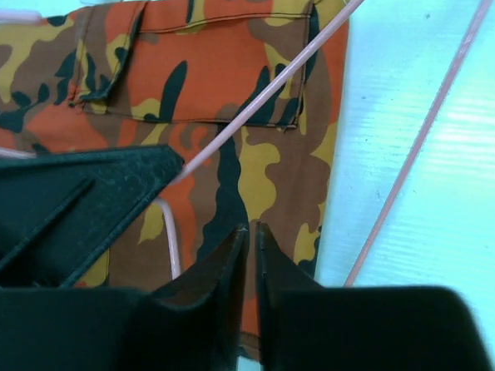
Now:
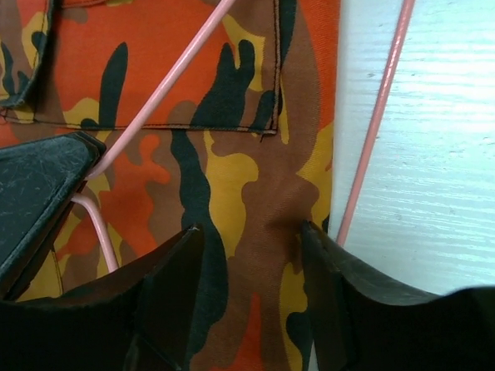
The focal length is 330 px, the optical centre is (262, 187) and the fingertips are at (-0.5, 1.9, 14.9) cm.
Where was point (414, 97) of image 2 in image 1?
[393, 114]
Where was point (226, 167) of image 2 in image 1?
[255, 153]
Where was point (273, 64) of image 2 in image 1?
[299, 80]
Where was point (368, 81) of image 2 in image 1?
[361, 102]
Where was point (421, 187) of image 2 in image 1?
[395, 174]
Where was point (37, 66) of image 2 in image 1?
[117, 72]
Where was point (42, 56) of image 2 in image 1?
[123, 65]
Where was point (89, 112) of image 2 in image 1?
[152, 109]
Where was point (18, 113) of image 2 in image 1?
[94, 105]
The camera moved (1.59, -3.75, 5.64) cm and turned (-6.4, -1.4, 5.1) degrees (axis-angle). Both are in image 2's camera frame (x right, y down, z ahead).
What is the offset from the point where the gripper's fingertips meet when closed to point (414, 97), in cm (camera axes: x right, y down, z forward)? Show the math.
In image 1: (393, 114)
Lens distortion: small
Corrected for the turn = (393, 114) rotated by (6.4, 1.4, -5.1) degrees = (398, 61)
Disparity in y = 61 - 97 = -36 px
Pixels from centre = 61 - 187 = -126 px
Depth = (focal length * move down - pixels from centre * move ahead) / disparity = (330 * (-3.75) - (-126) * 5.64) / (-36) = (-1237.5 - (-710.64)) / (-36) = -526.86 / (-36) = 14.6 cm
Right of the camera = (x - centre x) * depth / focal length = (414 - 262) * 14.6 / 330 = 6.7 cm
Down from the camera = (y - centre y) * depth / focal length = (97 - 187) * 14.6 / 330 = -4.0 cm
From the fingertips = (right, down, depth) - fingertips = (6.7, -4.0, 14.6) - (-0.5, 1.9, 14.9) = (7.2, -5.9, -0.3) cm
Between the fingers? no
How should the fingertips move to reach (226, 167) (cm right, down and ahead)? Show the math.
In image 1: (255, 153)
Lens distortion: small
Corrected for the turn = (255, 153) rotated by (6.4, 1.4, -5.1) degrees = (258, 116)
Disparity in y = 116 - 167 = -51 px
Pixels from centre = 116 - 187 = -71 px
Depth = (focal length * move down - pixels from centre * move ahead) / disparity = (330 * (-3.75) - (-71) * 5.64) / (-51) = (-1237.5 - (-400.44)) / (-51) = -837.06 / (-51) = 16.4 cm
Right of the camera = (x - centre x) * depth / focal length = (226 - 262) * 16.4 / 330 = -1.8 cm
Down from the camera = (y - centre y) * depth / focal length = (167 - 187) * 16.4 / 330 = -1.0 cm
From the fingertips = (right, down, depth) - fingertips = (-1.8, -1.0, 16.4) - (-0.5, 1.9, 14.9) = (-1.3, -2.9, 1.5) cm
Between the fingers? no
